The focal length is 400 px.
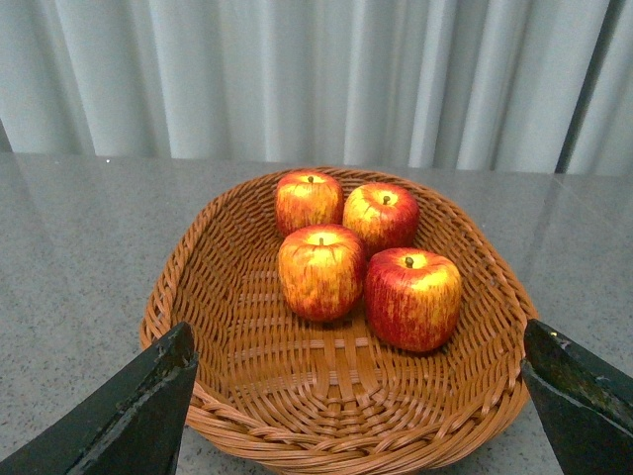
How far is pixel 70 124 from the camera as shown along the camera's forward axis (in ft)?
2.290

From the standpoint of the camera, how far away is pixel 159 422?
7.9cm

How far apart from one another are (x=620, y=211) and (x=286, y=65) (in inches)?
20.02

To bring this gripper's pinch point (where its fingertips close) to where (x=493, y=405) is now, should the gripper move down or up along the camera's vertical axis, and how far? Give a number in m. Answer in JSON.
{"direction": "down", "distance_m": 0.051}

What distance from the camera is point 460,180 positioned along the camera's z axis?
613mm

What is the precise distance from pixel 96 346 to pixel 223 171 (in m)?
0.381

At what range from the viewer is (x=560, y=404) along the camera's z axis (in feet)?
0.269

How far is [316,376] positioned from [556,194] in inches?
19.44

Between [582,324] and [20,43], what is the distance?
2.694ft

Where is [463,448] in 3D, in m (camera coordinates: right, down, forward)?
(0.060, 0.084, 0.160)

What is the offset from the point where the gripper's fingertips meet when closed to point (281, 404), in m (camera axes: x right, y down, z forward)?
(-0.030, 0.075, 0.134)

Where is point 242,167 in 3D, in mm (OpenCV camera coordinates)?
(-119, -123, 643)

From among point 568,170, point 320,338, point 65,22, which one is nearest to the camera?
point 320,338

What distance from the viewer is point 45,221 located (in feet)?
1.547

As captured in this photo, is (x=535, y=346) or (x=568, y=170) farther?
(x=568, y=170)

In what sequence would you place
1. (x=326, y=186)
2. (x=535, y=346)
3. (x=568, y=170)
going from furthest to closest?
1. (x=568, y=170)
2. (x=326, y=186)
3. (x=535, y=346)

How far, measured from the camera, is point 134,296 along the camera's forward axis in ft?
1.138

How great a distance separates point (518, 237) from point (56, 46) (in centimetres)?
73.2

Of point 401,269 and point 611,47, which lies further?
point 611,47

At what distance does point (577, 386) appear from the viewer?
7.8 cm

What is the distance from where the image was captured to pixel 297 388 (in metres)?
0.247

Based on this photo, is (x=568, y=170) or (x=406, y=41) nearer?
(x=406, y=41)

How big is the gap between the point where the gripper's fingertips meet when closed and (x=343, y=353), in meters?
0.181

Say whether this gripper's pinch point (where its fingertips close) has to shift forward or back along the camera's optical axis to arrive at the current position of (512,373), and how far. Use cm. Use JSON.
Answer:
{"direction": "forward", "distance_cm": 8.8}

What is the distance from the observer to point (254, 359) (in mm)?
266

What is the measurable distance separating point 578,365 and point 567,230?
46.1 centimetres

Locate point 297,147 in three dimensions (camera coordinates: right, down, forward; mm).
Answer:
(-32, -161, 669)
